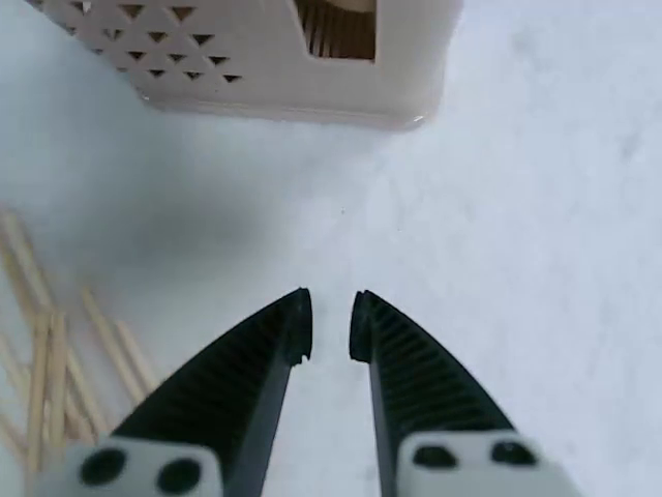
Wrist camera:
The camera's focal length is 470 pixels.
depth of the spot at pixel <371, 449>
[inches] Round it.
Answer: The spot at pixel <371, 449> sits about 8 in away.
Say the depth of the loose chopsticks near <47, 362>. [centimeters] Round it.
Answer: Roughly 22 cm.
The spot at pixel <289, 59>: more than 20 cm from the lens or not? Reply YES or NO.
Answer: NO
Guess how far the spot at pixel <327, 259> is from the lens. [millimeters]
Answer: Close to 210 mm.
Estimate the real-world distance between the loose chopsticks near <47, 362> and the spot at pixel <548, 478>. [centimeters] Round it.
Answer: It comes to 22 cm.
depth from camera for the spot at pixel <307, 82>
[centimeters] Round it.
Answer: It's 18 cm away.
